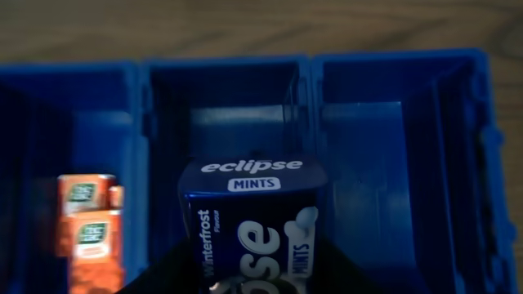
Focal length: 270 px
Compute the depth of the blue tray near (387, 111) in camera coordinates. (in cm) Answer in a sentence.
In this image, the depth of the blue tray near (387, 111) is roughly 23.1cm.
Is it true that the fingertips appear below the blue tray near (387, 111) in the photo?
Yes.
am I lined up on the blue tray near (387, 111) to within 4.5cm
no
